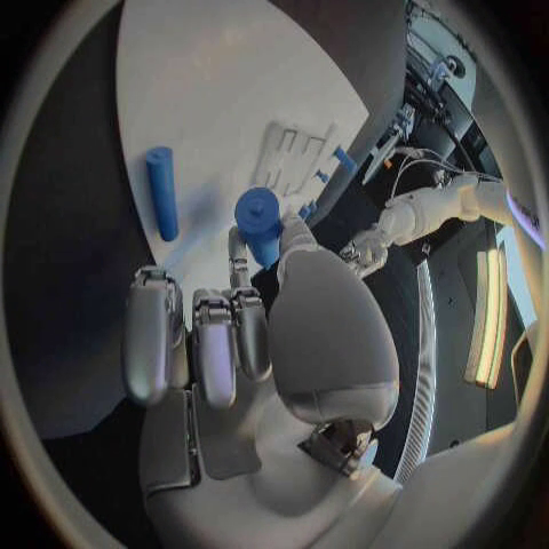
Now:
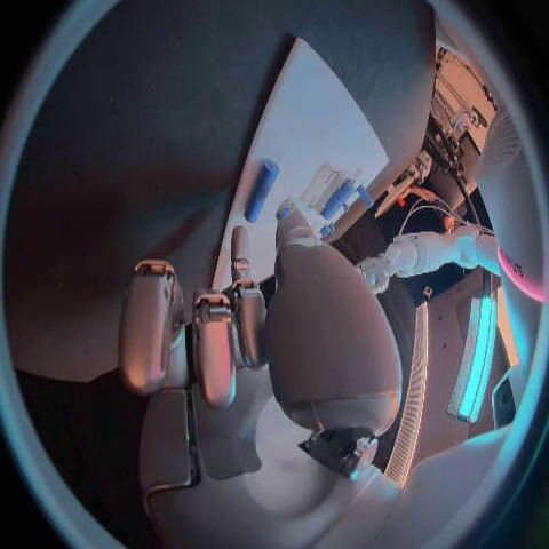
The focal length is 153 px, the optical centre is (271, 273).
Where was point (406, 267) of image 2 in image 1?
[404, 232]
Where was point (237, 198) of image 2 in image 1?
[143, 216]
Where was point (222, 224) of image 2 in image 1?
[145, 252]
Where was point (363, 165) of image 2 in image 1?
[335, 120]
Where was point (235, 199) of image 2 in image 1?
[141, 218]
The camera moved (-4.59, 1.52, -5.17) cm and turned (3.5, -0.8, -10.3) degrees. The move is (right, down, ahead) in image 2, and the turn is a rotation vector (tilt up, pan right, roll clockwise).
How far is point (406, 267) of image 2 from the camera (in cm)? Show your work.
Match in image 1: (404, 232)
Lens distortion: too large to triangulate
Estimated depth ≈ 38.3 cm
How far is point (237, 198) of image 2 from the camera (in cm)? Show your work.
Match in image 1: (143, 216)
Lens distortion: too large to triangulate
Estimated depth ≈ 13.2 cm
